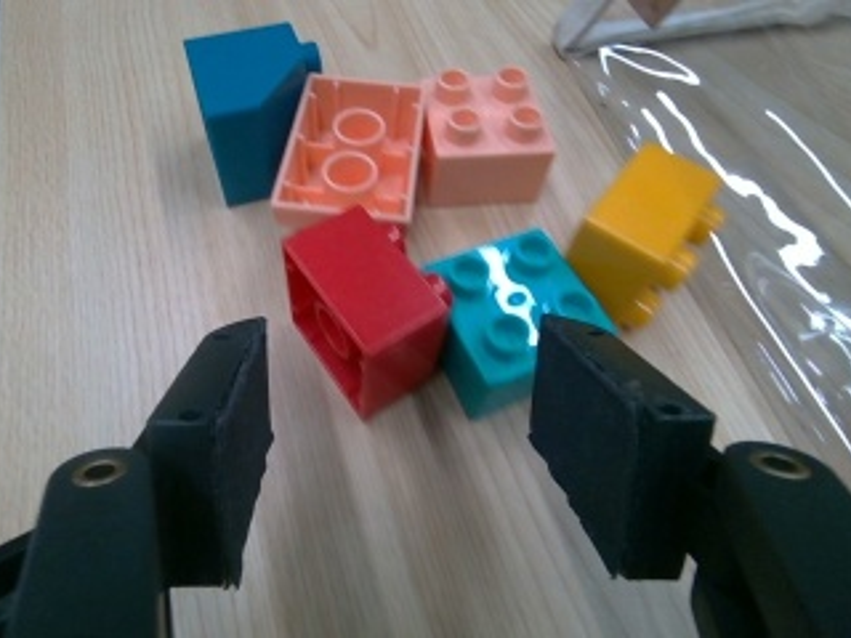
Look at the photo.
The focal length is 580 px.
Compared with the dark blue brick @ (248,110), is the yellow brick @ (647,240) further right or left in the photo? right
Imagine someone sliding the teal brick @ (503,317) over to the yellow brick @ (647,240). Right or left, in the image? right
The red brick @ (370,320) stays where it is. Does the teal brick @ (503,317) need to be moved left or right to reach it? left
